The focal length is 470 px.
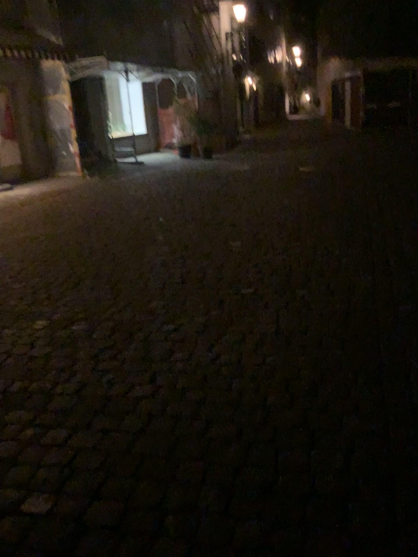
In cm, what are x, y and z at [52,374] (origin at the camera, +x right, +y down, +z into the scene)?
(-91, 59, 272)

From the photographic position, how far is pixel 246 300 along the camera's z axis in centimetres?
336

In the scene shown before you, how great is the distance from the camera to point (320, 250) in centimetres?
416

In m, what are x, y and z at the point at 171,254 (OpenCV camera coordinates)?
(-0.35, -0.18, 4.58)

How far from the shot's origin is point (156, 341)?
2.93 m

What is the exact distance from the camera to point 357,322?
285 cm

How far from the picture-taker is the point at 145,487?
5.97ft

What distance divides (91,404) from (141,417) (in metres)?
0.32

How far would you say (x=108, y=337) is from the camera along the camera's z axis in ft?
10.1

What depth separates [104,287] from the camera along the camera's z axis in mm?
3943

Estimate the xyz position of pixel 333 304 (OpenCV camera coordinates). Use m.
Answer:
(0.84, 0.22, 3.12)

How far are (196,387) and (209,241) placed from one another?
2599 millimetres

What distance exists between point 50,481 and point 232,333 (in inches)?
54.2

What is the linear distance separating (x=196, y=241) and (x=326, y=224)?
1.40m

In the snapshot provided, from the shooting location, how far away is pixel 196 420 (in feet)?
7.13

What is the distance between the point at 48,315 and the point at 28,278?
3.39 feet

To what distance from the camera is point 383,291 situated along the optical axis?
321 cm
